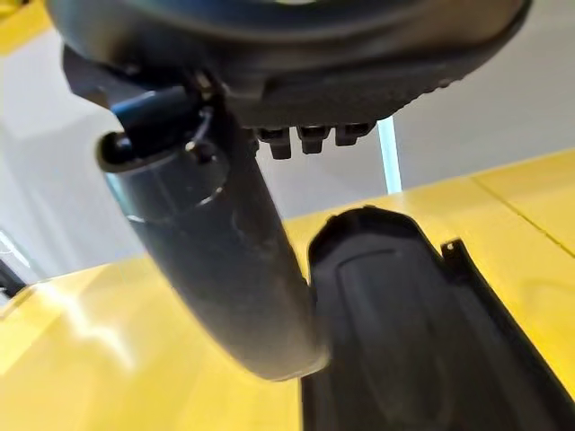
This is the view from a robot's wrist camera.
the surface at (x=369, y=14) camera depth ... 4 cm
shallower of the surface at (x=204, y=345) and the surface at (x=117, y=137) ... the surface at (x=117, y=137)
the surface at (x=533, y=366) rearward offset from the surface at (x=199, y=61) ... 13 cm
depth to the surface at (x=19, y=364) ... 39 cm
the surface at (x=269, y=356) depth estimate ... 9 cm
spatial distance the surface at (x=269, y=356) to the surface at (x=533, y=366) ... 20 cm
